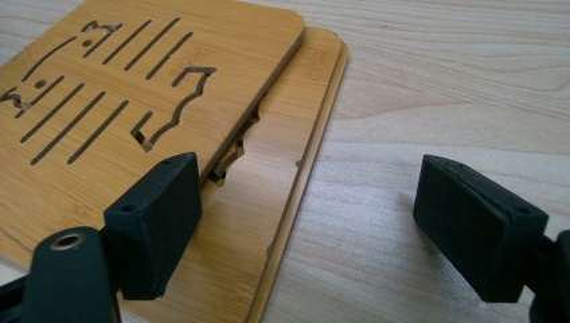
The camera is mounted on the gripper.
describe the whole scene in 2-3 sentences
A few thin, bamboo-like boards with rounded corners are stacked unevenly on a pale wood-grain surface, and the top one has decorative cutouts. Two black gripper fingers are open, the left one over the boards and the right one over bare surface.
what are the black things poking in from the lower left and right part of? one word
Gripper
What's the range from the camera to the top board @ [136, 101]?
about 130 millimeters
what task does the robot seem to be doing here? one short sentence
It seems to be reaching in to grip one of the stacked wooden pieces.
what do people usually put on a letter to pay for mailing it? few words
A postage stamp
